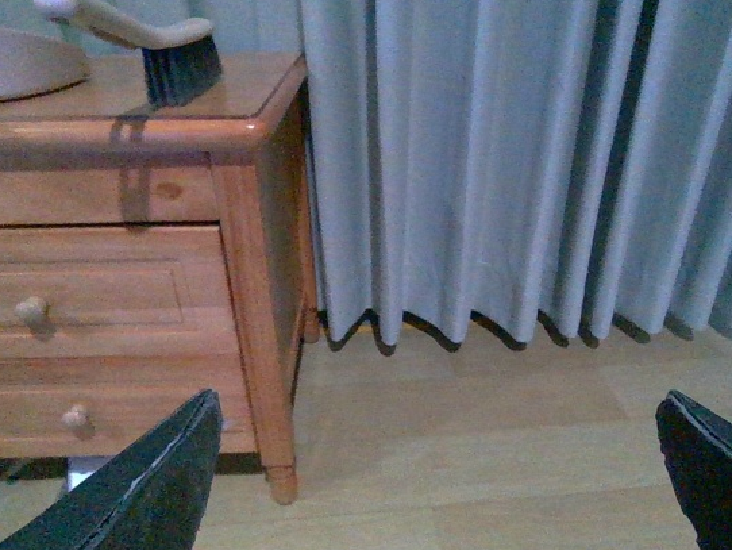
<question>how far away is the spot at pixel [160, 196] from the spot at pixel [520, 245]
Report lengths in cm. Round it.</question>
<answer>Approx. 57 centimetres.</answer>
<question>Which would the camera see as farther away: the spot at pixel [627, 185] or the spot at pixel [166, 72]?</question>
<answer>The spot at pixel [627, 185].</answer>
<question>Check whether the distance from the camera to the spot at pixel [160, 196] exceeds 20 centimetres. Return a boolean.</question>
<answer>True</answer>
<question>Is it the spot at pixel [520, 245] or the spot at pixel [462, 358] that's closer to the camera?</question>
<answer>The spot at pixel [520, 245].</answer>
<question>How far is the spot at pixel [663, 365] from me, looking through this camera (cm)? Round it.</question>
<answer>Approx. 97 centimetres.</answer>
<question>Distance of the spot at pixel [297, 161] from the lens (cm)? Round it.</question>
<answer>Approx. 78 centimetres.</answer>
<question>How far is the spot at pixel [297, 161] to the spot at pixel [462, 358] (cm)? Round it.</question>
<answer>Approx. 49 centimetres.</answer>
